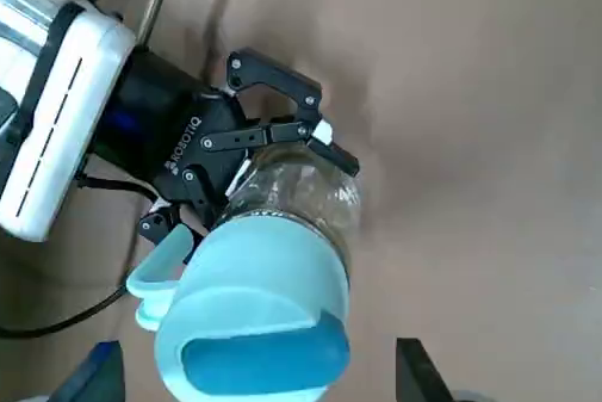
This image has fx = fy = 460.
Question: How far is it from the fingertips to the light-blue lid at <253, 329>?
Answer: ~1.7 centimeters.

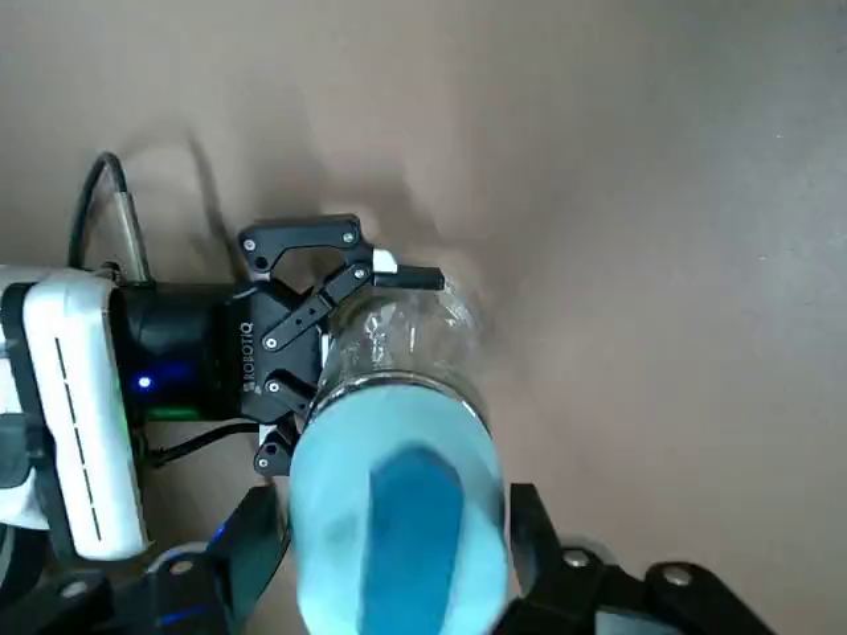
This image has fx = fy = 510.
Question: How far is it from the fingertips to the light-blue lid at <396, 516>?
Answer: ~4.6 centimeters.

